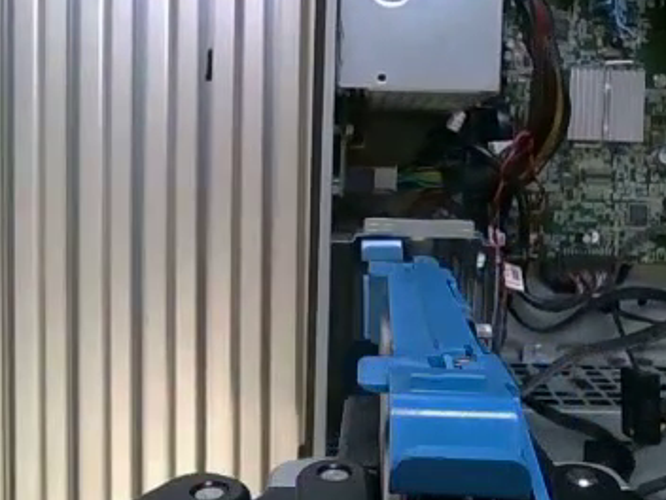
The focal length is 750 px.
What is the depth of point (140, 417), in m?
0.474
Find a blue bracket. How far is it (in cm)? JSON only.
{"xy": [460, 444], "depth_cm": 10.4}
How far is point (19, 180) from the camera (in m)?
0.467
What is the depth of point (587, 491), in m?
0.105
